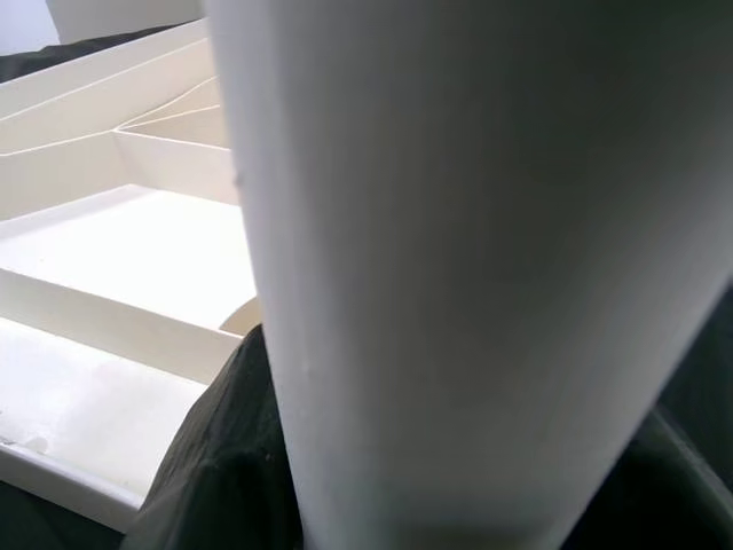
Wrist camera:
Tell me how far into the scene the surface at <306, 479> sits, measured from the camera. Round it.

6 cm

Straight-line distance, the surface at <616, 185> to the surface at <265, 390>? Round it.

5 cm

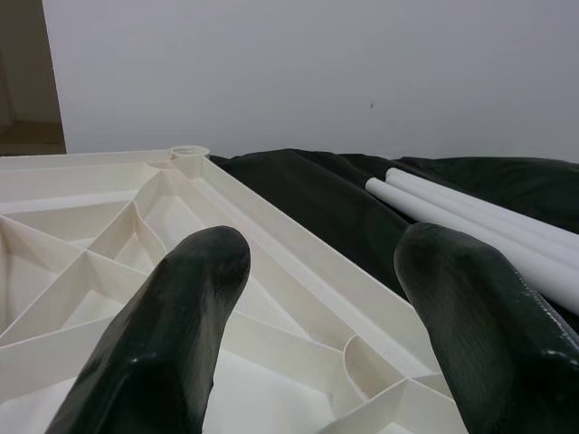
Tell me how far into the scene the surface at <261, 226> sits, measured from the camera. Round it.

38 cm

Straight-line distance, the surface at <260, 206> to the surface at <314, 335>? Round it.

17 cm

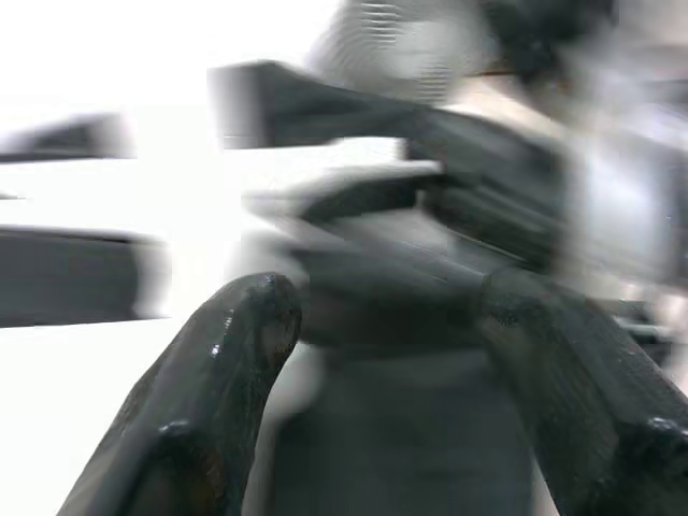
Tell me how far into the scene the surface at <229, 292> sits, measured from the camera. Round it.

8 cm

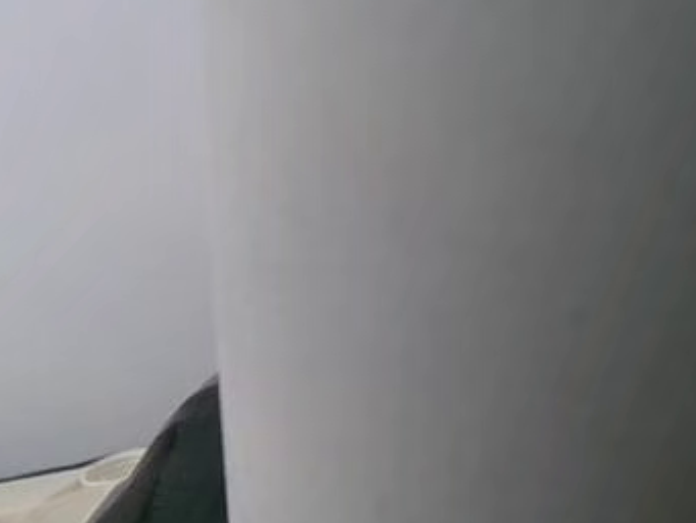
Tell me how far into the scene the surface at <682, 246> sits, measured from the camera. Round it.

4 cm

